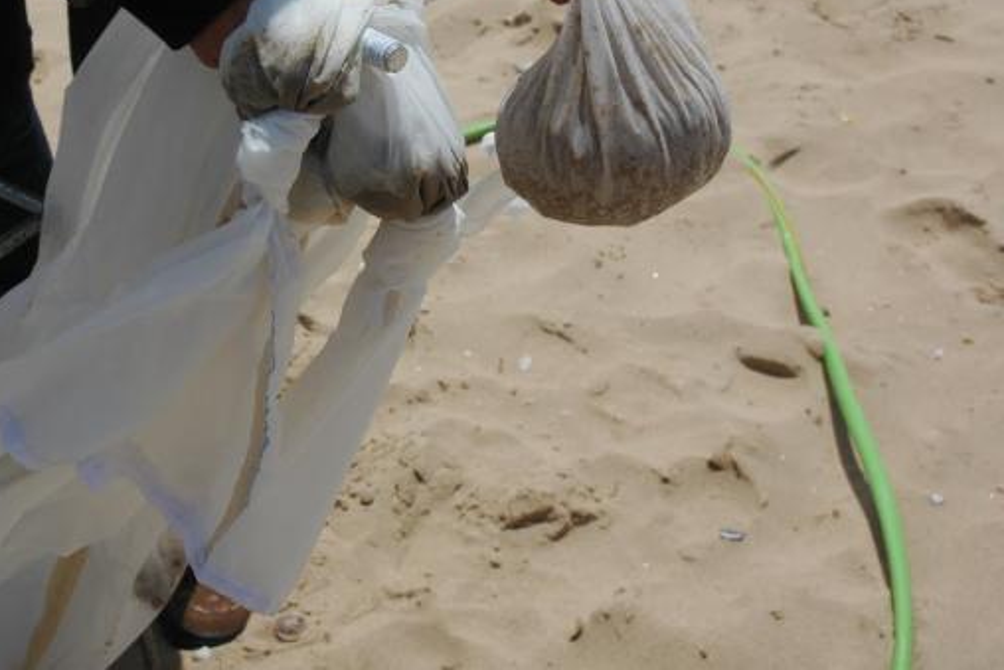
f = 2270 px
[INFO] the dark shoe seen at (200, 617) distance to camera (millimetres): 2031
